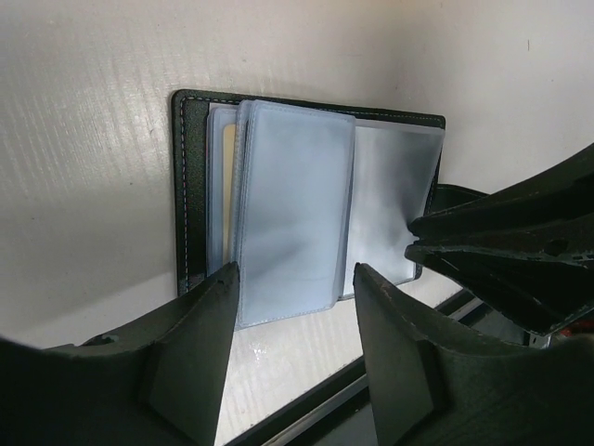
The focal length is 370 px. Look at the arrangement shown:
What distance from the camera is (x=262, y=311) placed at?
0.166m

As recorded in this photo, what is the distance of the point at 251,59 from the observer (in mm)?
145

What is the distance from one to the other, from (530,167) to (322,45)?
9.09 inches

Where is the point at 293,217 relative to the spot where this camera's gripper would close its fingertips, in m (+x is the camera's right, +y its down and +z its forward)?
(-0.001, -0.022, 0.013)

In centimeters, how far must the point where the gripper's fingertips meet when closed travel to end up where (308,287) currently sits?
2.9

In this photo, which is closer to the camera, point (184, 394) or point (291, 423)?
point (184, 394)

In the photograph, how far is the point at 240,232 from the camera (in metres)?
0.151

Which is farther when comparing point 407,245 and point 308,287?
point 407,245

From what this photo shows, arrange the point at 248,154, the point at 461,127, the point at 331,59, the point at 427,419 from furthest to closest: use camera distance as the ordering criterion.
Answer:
the point at 461,127, the point at 331,59, the point at 248,154, the point at 427,419

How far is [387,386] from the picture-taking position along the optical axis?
0.311 ft

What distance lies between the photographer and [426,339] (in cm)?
7.3

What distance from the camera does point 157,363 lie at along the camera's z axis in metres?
0.066

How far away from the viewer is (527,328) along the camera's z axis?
0.187 meters

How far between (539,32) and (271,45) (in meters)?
0.228

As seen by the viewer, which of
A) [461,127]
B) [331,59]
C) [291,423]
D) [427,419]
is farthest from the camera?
[461,127]

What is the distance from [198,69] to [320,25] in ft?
0.201

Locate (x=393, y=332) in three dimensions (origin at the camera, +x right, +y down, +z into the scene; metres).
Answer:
(0.023, 0.025, 0.088)

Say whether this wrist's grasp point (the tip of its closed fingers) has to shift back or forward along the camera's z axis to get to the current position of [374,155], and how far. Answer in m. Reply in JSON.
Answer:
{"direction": "forward", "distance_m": 0.038}

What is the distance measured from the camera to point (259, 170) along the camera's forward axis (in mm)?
146

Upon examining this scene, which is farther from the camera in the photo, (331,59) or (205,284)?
(331,59)

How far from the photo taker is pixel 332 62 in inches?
6.57

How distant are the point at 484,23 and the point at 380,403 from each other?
233 mm

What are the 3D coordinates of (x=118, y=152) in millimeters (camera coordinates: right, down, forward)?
(-62, -26, 125)

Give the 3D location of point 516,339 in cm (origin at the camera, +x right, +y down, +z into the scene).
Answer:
(21.5, 10.9, 35.6)

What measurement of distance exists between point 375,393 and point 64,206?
0.116m

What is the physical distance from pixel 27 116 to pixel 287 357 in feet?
0.500

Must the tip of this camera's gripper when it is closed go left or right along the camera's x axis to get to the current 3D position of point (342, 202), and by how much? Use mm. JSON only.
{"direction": "right", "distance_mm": 23}
